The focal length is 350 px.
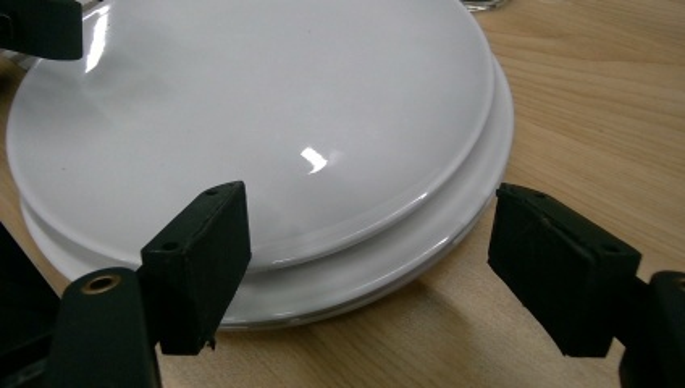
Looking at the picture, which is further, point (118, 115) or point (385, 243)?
point (118, 115)

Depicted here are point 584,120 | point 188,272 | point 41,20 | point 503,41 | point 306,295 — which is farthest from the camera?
point 503,41

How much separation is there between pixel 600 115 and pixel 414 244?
125mm

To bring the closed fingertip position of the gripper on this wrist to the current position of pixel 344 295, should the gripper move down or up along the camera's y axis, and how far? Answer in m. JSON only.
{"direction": "down", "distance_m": 0.022}

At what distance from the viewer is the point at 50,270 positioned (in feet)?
0.423

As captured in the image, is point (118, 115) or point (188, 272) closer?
point (188, 272)

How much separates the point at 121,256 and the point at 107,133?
0.270 feet

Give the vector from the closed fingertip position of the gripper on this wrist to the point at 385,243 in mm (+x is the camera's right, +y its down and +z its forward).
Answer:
(5, 7, 0)

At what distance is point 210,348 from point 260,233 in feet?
0.136

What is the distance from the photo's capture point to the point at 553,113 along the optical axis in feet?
0.551

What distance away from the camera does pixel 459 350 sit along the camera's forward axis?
11.0 cm

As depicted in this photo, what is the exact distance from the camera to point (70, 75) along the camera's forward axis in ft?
0.562

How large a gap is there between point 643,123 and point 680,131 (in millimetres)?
14

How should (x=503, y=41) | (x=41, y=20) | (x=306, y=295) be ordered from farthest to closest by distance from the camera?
(x=503, y=41) > (x=41, y=20) > (x=306, y=295)

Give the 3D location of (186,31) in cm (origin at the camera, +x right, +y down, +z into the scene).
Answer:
(-8.1, -8.6, 18.4)

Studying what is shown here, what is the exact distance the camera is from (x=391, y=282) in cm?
10.9

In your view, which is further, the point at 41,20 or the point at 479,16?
the point at 479,16

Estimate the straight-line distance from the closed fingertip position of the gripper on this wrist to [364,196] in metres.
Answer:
0.012

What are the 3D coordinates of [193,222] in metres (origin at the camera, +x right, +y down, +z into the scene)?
(-0.031, 0.006, 0.072)

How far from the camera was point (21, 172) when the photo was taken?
133 millimetres

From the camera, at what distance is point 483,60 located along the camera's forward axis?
14.6cm

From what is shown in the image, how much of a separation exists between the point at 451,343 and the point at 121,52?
0.663 ft

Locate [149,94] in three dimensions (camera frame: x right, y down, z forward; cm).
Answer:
(-9.0, -4.7, 16.5)

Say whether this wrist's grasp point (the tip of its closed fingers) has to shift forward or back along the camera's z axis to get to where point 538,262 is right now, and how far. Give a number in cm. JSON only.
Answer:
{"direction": "back", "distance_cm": 3.4}

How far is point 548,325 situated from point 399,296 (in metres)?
0.052

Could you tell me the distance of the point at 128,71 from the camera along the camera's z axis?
173 mm

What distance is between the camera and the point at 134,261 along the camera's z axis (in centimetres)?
9.4
